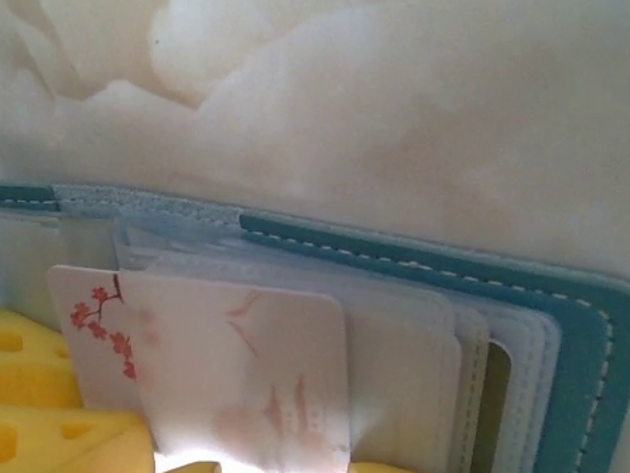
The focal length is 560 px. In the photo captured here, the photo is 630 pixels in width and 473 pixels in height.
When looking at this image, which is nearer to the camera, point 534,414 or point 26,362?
point 534,414

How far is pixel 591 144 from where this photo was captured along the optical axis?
6.4cm

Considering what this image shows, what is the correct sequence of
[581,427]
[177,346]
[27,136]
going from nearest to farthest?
[581,427]
[177,346]
[27,136]

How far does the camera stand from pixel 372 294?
7.9 centimetres

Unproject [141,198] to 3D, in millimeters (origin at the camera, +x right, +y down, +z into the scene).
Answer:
(-31, -7, 100)

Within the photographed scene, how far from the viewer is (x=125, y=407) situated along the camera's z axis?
101 millimetres

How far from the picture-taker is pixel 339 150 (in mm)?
79

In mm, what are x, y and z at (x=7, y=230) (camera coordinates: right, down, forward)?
(-62, -1, 108)

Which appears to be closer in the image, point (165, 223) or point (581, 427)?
point (581, 427)

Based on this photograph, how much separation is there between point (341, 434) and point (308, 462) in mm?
10

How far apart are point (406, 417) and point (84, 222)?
0.223 feet

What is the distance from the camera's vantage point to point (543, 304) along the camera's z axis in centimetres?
7.1

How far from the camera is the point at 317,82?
0.08 metres

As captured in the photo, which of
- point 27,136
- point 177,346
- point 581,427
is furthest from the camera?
point 27,136

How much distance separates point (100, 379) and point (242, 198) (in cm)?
4.4

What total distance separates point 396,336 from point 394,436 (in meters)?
0.02

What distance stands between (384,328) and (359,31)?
0.04 metres

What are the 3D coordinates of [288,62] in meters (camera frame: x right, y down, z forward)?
(-0.004, -0.024, 0.078)

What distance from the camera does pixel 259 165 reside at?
0.09 m

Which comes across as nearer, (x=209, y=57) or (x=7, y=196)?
(x=209, y=57)

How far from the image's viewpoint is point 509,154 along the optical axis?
0.225 feet

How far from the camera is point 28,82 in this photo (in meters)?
0.11
